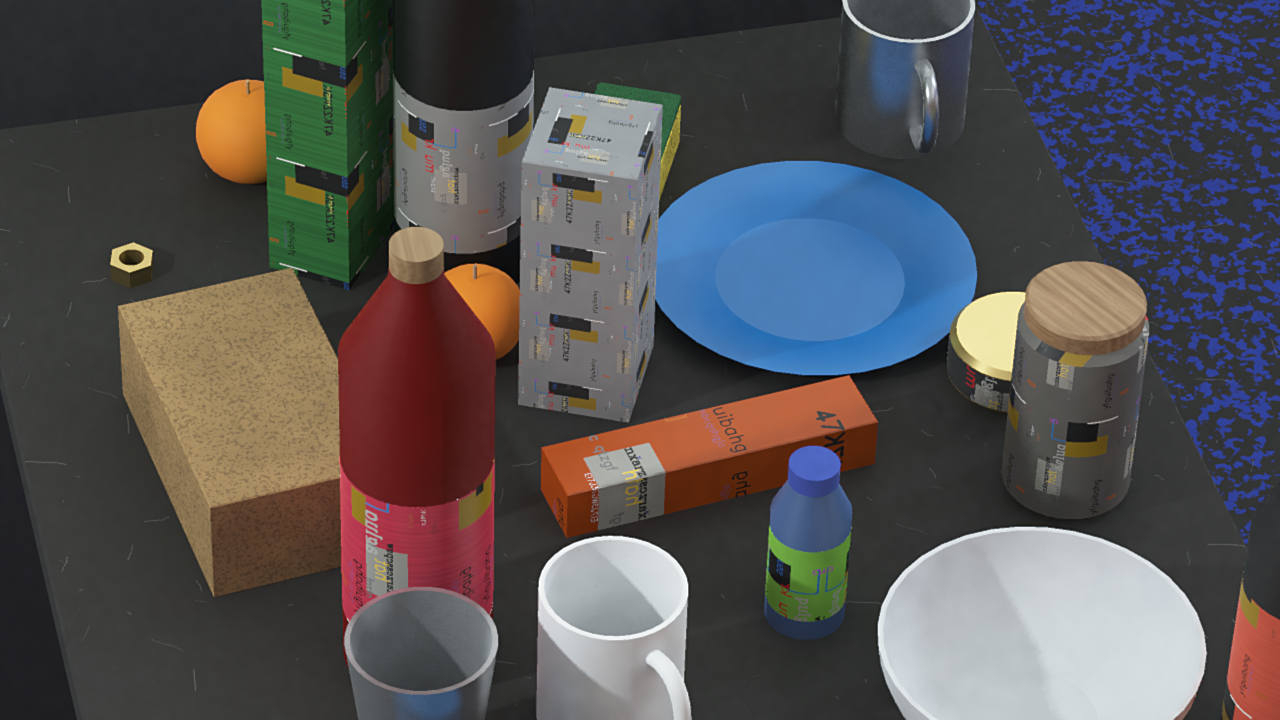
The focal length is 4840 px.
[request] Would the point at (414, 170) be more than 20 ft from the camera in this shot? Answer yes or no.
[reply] No
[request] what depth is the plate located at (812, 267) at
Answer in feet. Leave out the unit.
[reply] 10.3
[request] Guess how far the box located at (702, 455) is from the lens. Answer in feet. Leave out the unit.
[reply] 9.6
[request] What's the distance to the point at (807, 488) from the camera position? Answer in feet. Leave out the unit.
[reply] 9.2
